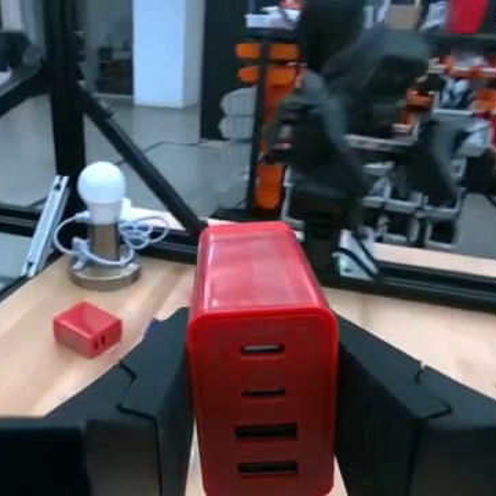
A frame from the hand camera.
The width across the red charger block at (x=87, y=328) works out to 6.4cm.
